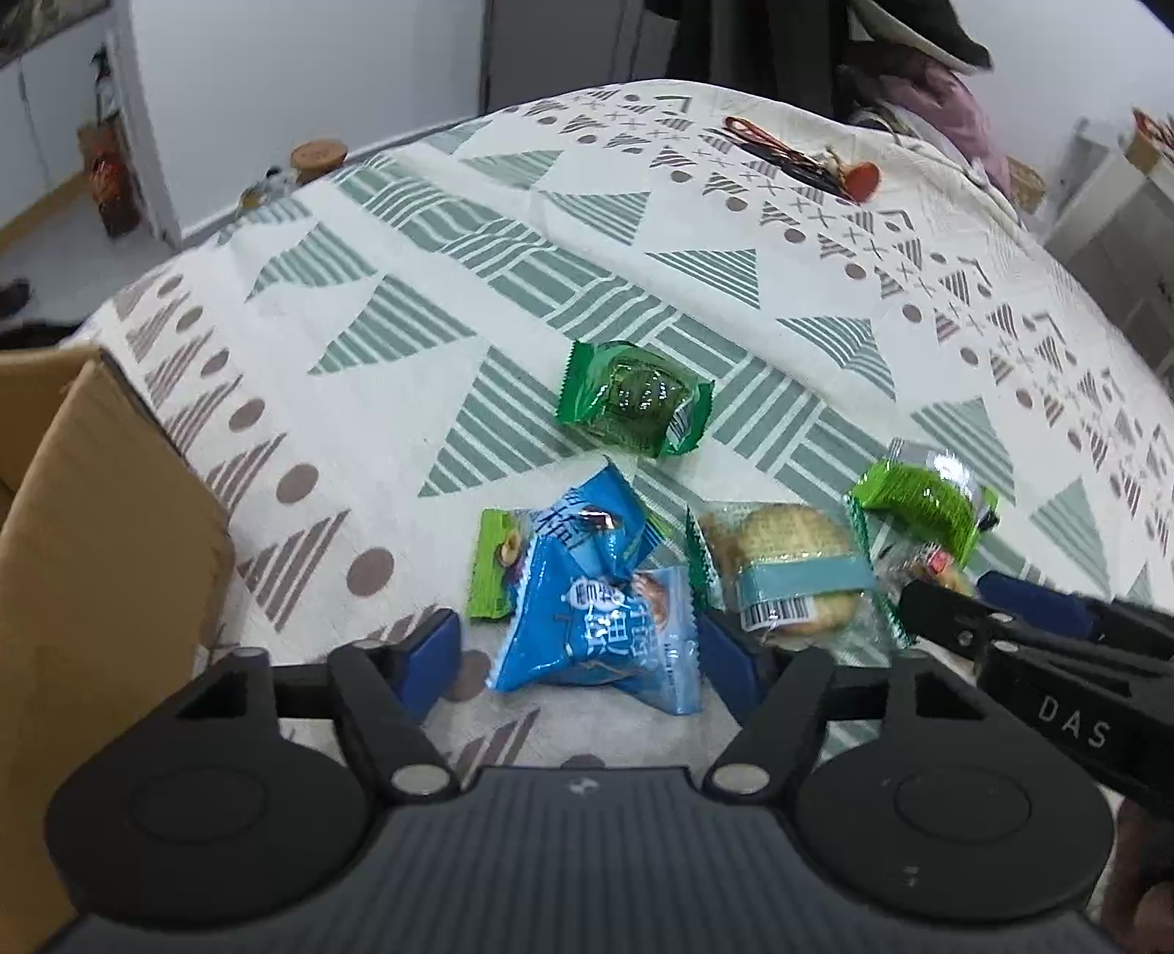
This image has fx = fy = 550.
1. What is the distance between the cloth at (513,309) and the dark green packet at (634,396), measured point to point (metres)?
0.094
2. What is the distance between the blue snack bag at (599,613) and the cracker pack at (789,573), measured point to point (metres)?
0.063
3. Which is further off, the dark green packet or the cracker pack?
dark green packet
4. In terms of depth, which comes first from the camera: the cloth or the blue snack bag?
blue snack bag
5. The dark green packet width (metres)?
0.038
